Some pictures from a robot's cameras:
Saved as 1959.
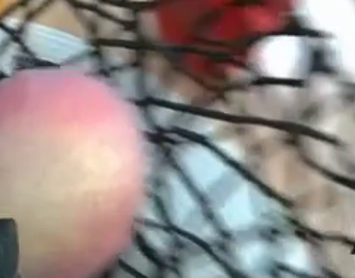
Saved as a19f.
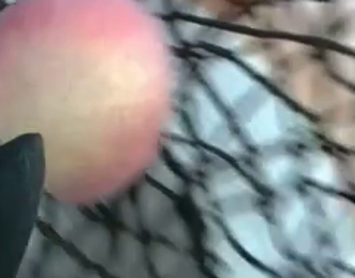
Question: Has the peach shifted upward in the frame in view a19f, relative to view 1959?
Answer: yes

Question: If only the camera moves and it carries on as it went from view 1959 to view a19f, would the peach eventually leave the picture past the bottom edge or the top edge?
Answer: the top edge

